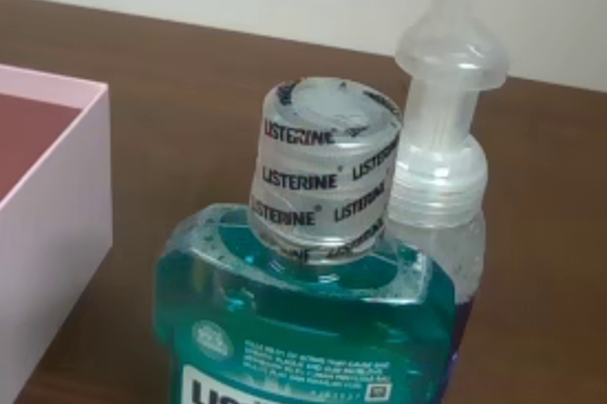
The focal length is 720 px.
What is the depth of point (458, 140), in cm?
22.9
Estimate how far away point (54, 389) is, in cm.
28.8
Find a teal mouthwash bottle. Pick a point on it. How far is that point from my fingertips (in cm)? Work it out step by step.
Where the fingertips would meet: pixel (334, 384), depth ~ 9.5 cm
Teal mouthwash bottle: pixel (305, 307), depth ~ 16.1 cm
Forward = object depth - fingertip depth = 16.1 - 9.5 = 6.6 cm
Right of the fingertips ~ -0.7 cm
Down from the fingertips ~ 0.7 cm
Distance = sqrt(forward**2 + right**2 + down**2) = sqrt(6.6**2 + (-0.7)**2 + 0.7**2) = 6.7 cm
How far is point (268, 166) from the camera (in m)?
0.153
